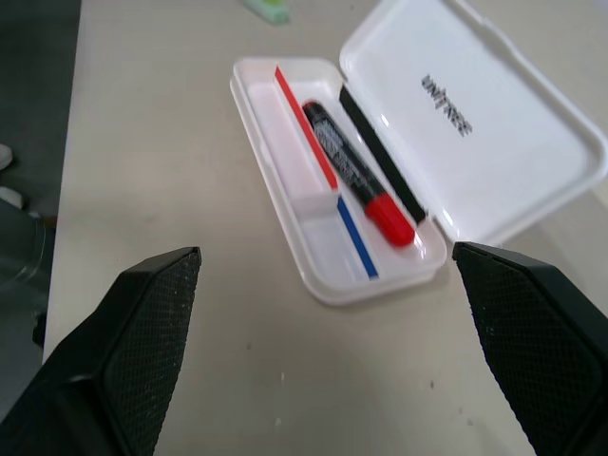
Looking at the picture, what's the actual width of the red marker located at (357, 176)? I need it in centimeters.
1.9cm.
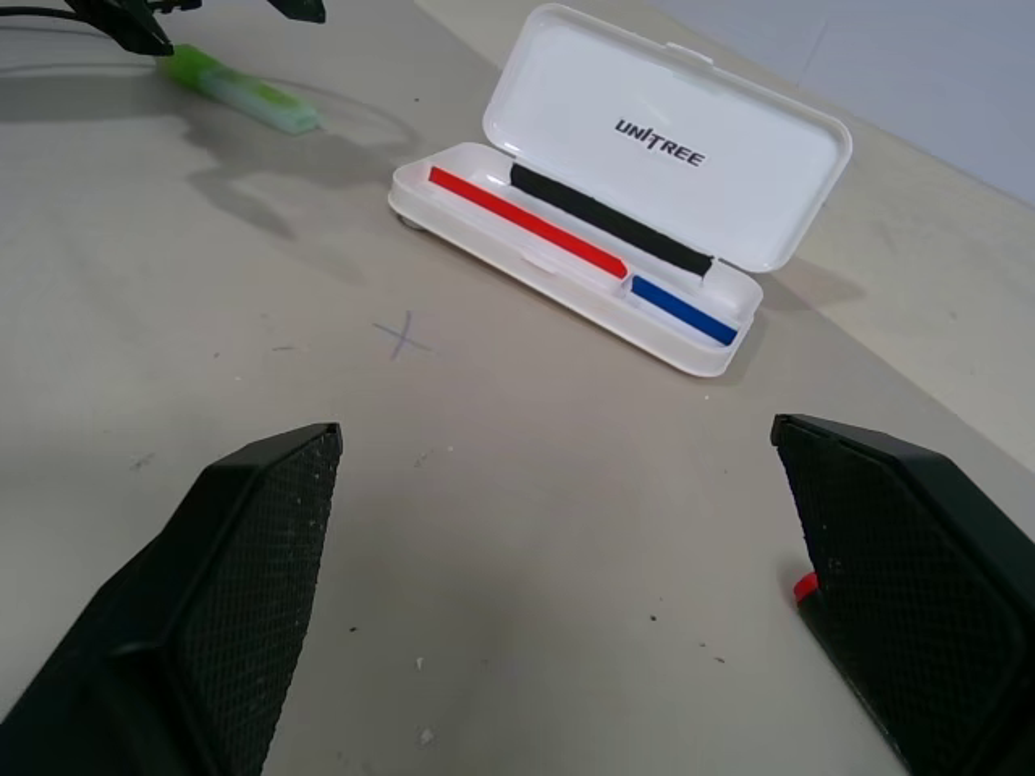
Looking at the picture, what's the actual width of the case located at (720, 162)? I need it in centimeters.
18.2cm.
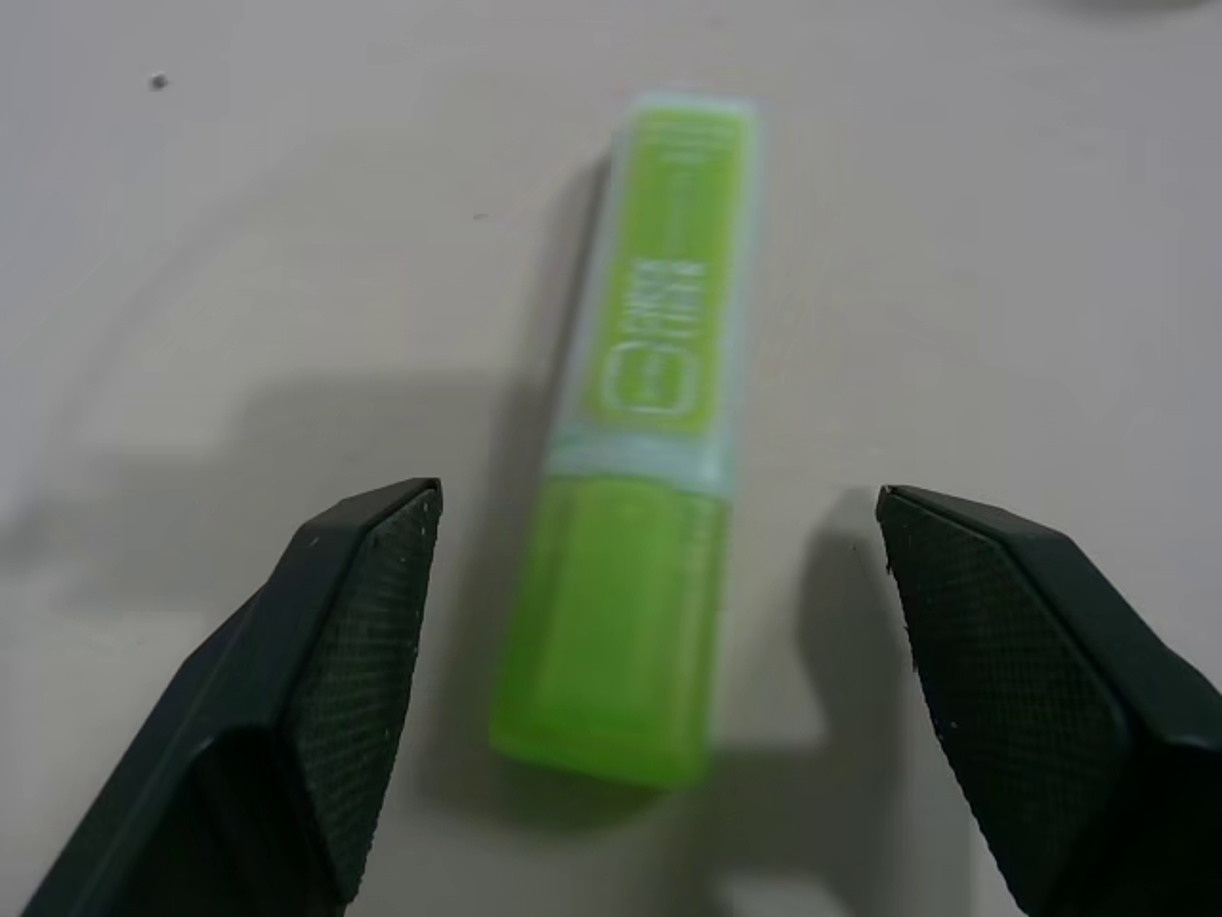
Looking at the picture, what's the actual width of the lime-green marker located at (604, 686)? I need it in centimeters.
2.2cm.
